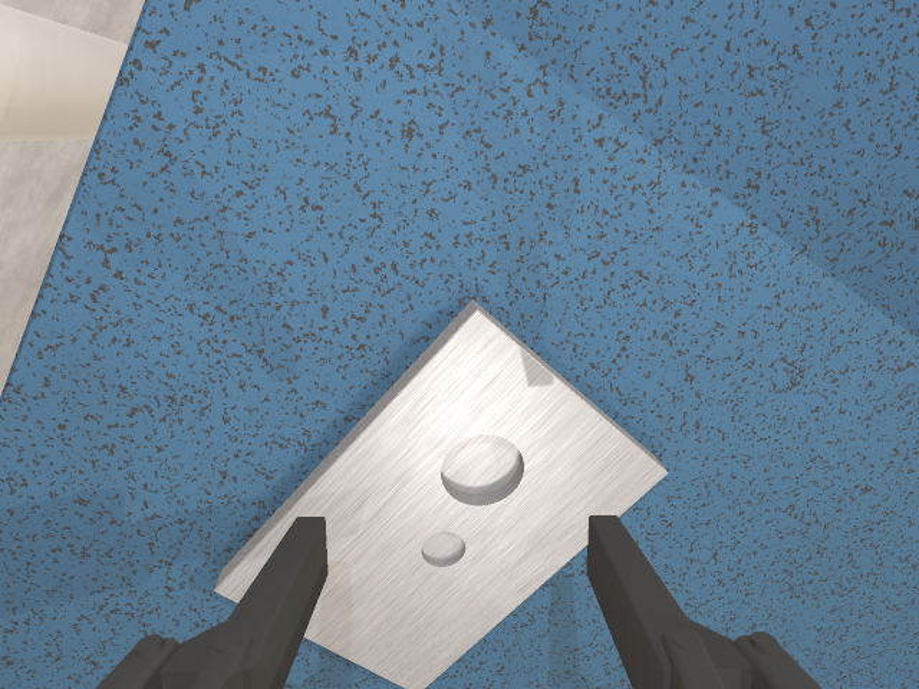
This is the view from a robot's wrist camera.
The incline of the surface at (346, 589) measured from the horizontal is 0 degrees.
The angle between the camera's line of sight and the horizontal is 67 degrees.
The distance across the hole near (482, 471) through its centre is 33 millimeters.
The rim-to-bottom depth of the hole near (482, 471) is 8 millimeters.
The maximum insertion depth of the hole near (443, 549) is 4 millimeters.
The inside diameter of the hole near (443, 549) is 19 millimeters.
